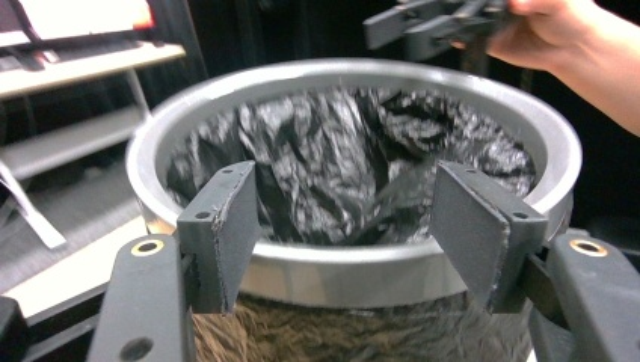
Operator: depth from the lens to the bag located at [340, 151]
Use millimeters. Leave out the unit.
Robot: 302
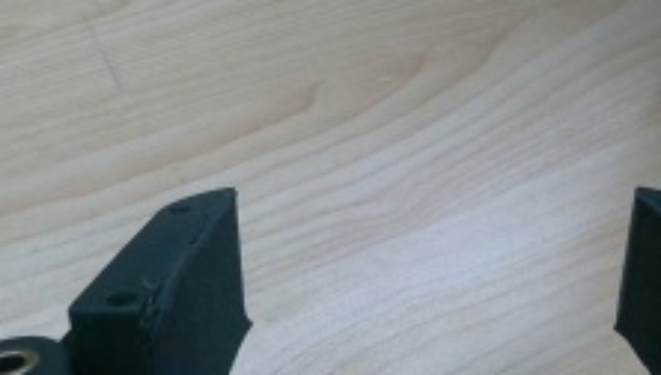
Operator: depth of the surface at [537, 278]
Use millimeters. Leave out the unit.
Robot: 197
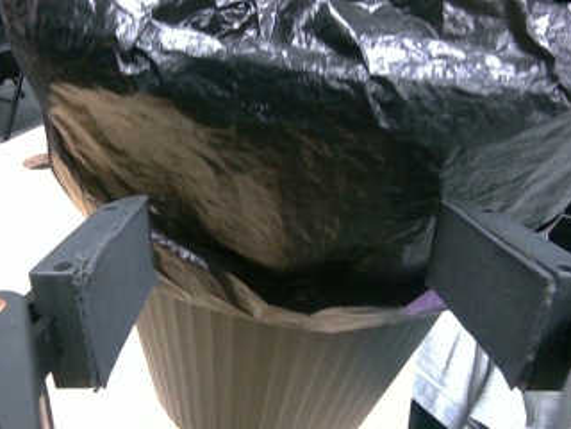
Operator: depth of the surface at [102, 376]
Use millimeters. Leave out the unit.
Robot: 75
